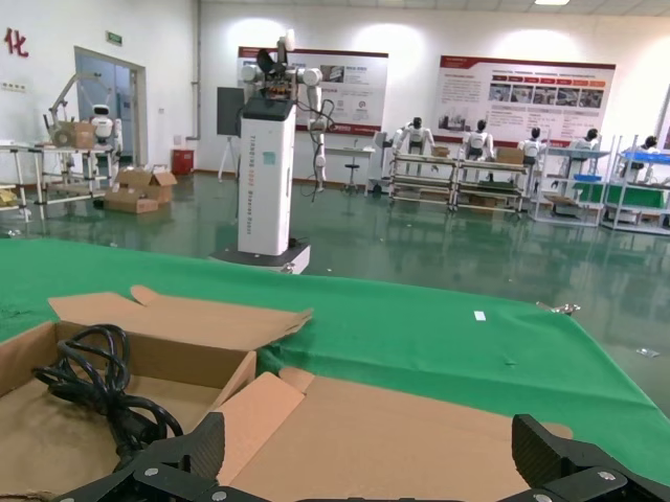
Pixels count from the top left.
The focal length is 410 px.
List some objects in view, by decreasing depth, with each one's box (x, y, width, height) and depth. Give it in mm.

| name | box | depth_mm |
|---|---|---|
| red box | [172, 150, 22, 26] | 6958 |
| black stool | [342, 163, 18, 33] | 6770 |
| wall poster | [238, 47, 150, 89] | 6614 |
| brown cardboard box | [432, 146, 18, 12] | 6441 |
| white humanoid robot | [393, 117, 43, 59] | 6406 |
| wall poster | [431, 55, 185, 90] | 6324 |
| white humanoid robot | [459, 119, 34, 62] | 6315 |
| brown cardboard box | [496, 146, 27, 19] | 6232 |
| white humanoid robot | [514, 128, 31, 68] | 6102 |
| white humanoid robot | [559, 129, 41, 48] | 5975 |
| white humanoid robot | [618, 136, 43, 48] | 5448 |
| brown cardboard box | [116, 169, 61, 35] | 4938 |
| brown cardboard box | [105, 184, 53, 30] | 4649 |
| brown cardboard box | [55, 121, 40, 29] | 4237 |
| white humanoid robot | [211, 30, 121, 244] | 2538 |
| brown cardboard box | [0, 287, 309, 207] | 452 |
| brown cardboard box | [219, 368, 309, 134] | 369 |
| black power cable | [32, 324, 151, 147] | 337 |

